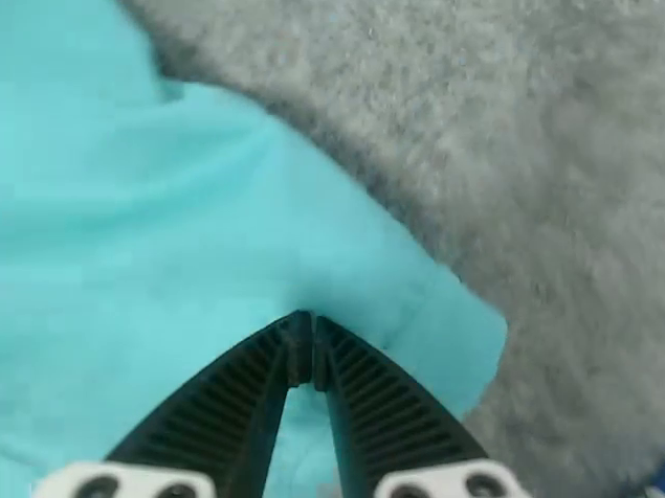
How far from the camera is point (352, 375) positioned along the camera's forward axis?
0.105 m

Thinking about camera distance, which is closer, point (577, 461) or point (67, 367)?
point (67, 367)

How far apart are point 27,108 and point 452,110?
121 millimetres

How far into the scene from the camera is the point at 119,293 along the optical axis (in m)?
0.136

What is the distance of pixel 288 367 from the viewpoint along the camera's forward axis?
0.385 ft

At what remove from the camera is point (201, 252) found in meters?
0.134

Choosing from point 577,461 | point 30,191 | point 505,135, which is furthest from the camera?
point 577,461

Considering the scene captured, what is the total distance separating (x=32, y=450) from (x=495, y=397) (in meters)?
0.151

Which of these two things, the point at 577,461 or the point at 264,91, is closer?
the point at 264,91

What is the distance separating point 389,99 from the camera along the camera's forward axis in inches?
5.80

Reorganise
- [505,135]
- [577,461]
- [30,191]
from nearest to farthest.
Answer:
[30,191], [505,135], [577,461]

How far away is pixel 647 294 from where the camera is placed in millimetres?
169

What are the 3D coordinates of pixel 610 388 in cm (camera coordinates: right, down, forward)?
(10.3, 5.2, 17.3)

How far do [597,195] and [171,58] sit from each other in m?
0.144

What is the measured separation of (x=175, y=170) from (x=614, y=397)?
17.2cm

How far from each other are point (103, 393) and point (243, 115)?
0.091 meters

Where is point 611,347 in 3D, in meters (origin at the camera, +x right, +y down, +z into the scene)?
(0.102, 0.036, 0.171)

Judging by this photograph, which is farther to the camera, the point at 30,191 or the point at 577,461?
the point at 577,461

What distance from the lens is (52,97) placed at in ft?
0.415

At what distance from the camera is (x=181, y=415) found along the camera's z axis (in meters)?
0.090

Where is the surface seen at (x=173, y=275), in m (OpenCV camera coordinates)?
(-0.045, 0.008, 0.135)

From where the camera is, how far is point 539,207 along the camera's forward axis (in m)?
0.159

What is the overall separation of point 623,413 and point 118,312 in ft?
0.593
